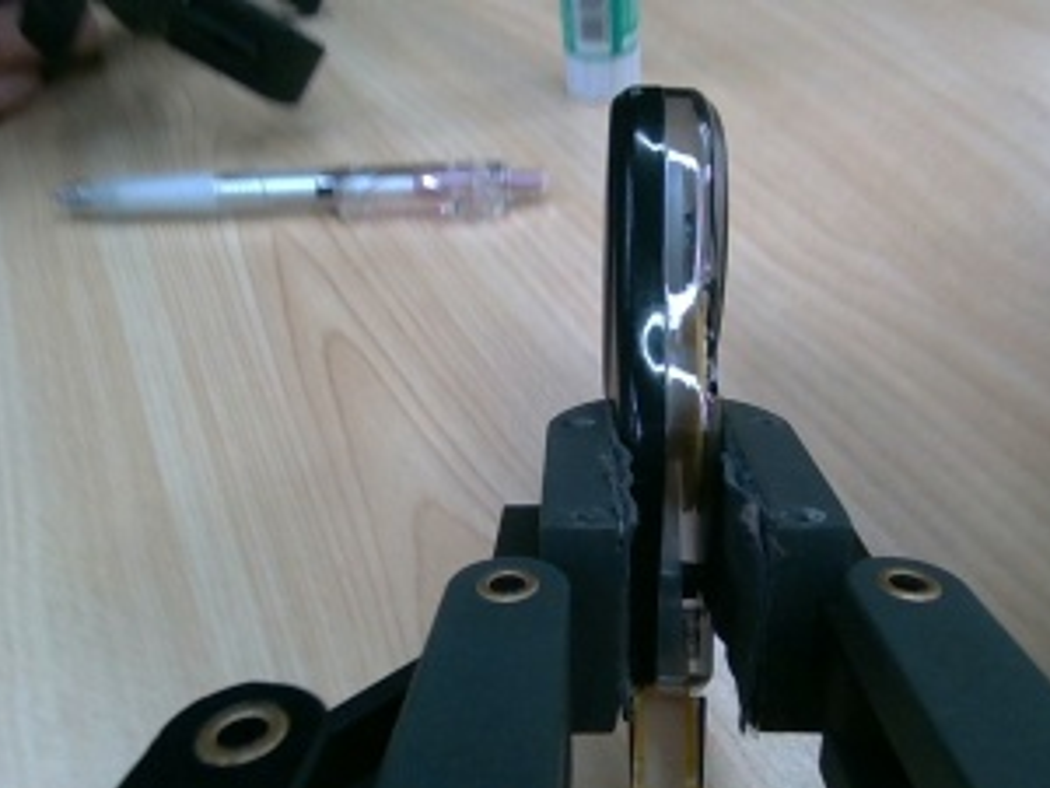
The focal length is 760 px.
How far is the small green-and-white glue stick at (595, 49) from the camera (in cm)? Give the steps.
Actual size ≈ 2.3 cm
Opposite edges: (565, 49), (638, 49)
Apparent size = 638 − 565 = 73 px
Distance = focal length × actual size / apparent size = 760 × 2.3 / 73 = 23.9 cm
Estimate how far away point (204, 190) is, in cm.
21.8
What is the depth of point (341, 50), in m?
0.287
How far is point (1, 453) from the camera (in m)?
0.173
